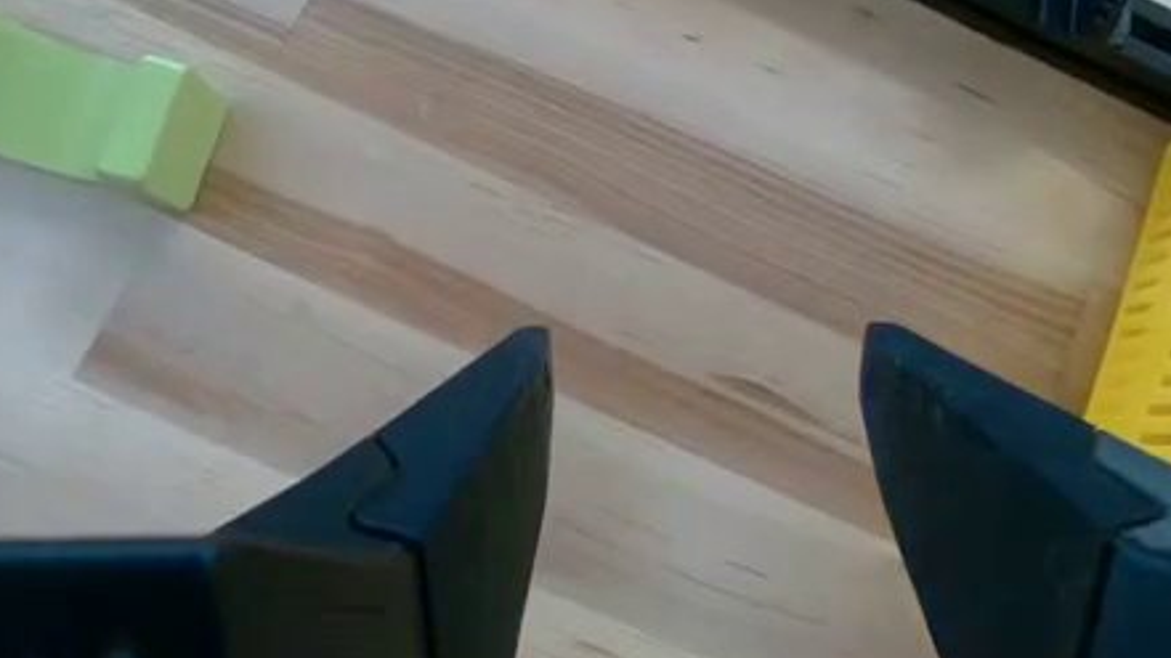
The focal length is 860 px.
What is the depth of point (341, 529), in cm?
5.9
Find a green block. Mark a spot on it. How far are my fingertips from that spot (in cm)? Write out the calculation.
Where the fingertips would meet: pixel (717, 361), depth ≈ 10.9 cm
Green block: pixel (102, 120), depth ≈ 20.5 cm
Forward = object depth − fingertip depth = 20.5 − 10.9 = 9.6 cm
Right of the fingertips ≈ -13.9 cm
Down from the fingertips ≈ -4.1 cm
Straight-line distance = √(forward² + right² + down²) = √(9.6² + (-13.9)² + (-4.1)²) = 17.4 cm
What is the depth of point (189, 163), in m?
0.21
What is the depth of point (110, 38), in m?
0.22
